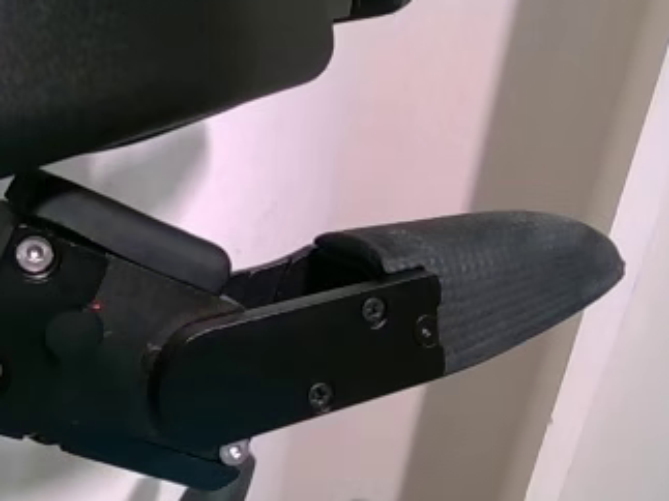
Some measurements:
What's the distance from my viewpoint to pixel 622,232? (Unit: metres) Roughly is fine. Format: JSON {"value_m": 0.57}
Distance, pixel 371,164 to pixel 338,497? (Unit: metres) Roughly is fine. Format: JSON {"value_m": 0.34}
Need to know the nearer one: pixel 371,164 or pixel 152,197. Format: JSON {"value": "pixel 152,197"}
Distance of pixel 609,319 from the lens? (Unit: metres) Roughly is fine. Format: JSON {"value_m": 0.62}
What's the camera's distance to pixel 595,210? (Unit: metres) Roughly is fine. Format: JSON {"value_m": 0.59}
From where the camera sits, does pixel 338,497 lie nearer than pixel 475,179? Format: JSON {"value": false}
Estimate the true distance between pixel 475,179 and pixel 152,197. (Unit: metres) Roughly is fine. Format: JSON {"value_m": 0.39}
